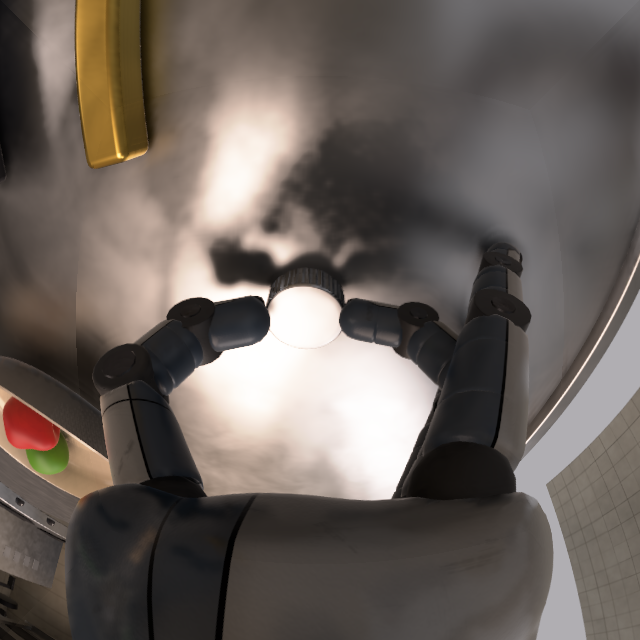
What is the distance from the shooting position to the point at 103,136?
0.07 m

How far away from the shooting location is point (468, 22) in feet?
0.21

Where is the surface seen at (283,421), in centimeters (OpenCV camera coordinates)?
(-2.4, 6.7, 19.7)

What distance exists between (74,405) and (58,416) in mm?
19

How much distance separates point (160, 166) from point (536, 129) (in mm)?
151

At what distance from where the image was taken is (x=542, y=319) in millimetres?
146

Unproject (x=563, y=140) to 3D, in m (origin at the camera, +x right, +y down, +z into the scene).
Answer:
(0.103, -0.076, 0.087)

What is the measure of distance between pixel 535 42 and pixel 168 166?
0.15m

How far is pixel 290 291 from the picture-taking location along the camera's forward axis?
11.9cm

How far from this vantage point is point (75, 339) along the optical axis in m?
0.15

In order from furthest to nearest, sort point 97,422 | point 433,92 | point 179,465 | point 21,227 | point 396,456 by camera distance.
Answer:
point 396,456, point 97,422, point 21,227, point 433,92, point 179,465

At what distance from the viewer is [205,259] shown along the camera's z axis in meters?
0.13

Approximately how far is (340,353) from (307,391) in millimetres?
36

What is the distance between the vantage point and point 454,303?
140 mm

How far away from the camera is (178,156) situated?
0.10m

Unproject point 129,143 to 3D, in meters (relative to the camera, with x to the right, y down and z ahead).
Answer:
(-0.064, -0.060, 0.079)

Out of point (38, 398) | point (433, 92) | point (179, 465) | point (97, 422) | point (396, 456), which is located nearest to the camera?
point (179, 465)

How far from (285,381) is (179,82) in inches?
6.06

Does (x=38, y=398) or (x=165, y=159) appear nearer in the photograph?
(x=165, y=159)

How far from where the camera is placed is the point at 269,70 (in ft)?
0.26

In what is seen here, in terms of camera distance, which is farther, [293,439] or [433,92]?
[293,439]

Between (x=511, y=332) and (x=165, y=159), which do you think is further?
(x=165, y=159)

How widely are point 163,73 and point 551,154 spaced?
15.6 centimetres
